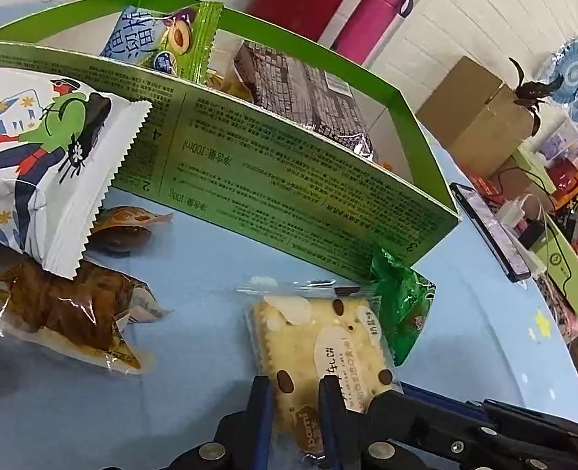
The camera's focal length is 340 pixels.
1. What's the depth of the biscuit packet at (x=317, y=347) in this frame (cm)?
Approximately 13.2 cm.
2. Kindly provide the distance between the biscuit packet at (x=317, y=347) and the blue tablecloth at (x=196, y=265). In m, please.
Around 0.067 m, point to point.
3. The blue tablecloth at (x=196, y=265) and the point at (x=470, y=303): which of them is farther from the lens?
The farther one is the point at (x=470, y=303).
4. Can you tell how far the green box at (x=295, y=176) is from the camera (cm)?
15.0 cm, roughly.
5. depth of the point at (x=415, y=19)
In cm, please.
Its depth is about 60.4 cm.
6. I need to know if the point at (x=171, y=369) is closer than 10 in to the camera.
Yep.
